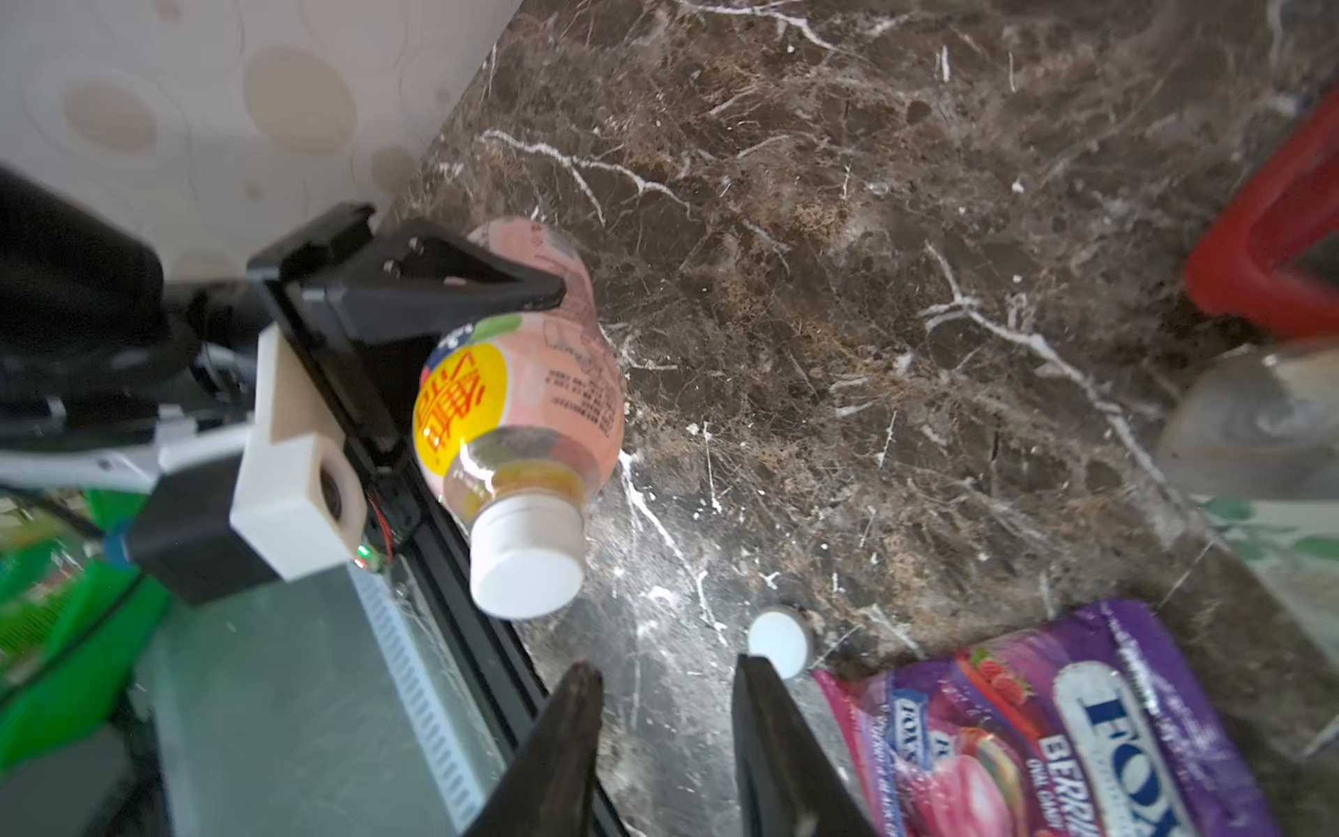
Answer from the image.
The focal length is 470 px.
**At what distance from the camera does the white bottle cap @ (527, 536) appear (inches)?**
4.8 inches.

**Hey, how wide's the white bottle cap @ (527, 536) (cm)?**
3.0 centimetres.

